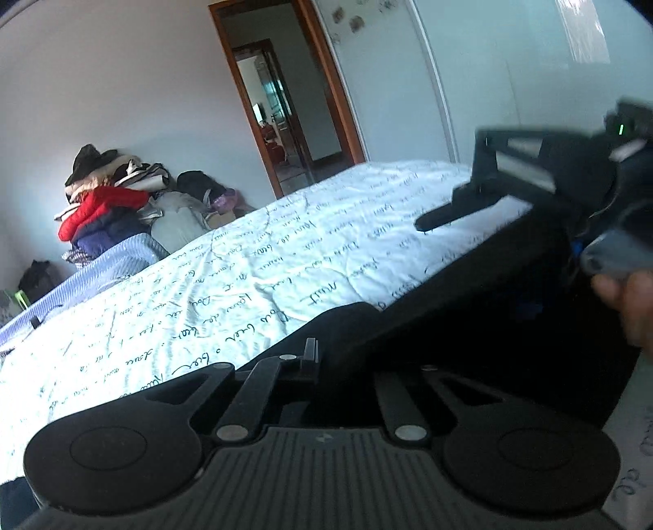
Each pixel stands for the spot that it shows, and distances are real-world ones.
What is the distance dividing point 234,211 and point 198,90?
1113 mm

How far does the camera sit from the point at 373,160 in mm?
1533

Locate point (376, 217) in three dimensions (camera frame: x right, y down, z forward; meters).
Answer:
(0.082, -0.086, 0.470)

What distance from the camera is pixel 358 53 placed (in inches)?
44.25

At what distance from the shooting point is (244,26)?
8.935 ft

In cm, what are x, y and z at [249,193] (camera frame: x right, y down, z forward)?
(-64.3, -67.3, 250.1)

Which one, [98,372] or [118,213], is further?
[118,213]

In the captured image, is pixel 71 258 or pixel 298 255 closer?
pixel 298 255

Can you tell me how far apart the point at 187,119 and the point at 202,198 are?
2.408ft

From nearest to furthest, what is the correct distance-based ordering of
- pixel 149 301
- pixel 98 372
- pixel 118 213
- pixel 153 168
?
pixel 98 372, pixel 149 301, pixel 118 213, pixel 153 168

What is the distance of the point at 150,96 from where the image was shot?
6.168 ft

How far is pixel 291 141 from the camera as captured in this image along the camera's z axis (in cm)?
409.1

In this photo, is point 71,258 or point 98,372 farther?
point 71,258

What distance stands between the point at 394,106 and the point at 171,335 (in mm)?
1196

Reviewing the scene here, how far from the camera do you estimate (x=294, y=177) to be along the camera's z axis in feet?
13.069

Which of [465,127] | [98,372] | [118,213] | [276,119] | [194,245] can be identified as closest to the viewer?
[98,372]

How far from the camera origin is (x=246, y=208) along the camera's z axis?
8.033 ft

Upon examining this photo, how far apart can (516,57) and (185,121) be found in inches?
93.62

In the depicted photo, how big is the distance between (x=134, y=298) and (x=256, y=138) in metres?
2.246

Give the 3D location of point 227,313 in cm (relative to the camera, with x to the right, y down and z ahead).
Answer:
(-11.7, 5.1, 35.1)

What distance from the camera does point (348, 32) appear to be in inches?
42.83

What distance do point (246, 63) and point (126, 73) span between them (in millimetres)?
2317

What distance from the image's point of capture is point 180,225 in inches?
74.42
